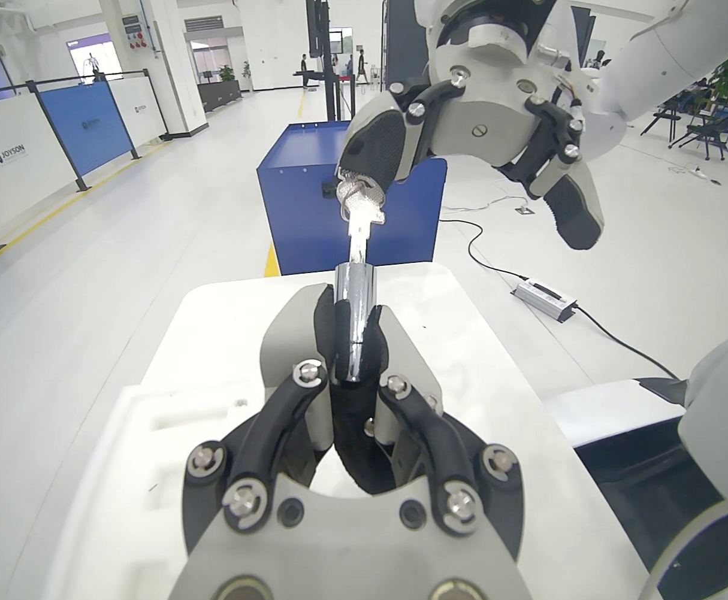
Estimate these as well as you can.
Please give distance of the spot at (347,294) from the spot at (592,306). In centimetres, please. About 183.1 centimetres.
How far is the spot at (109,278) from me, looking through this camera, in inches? About 68.9 inches.
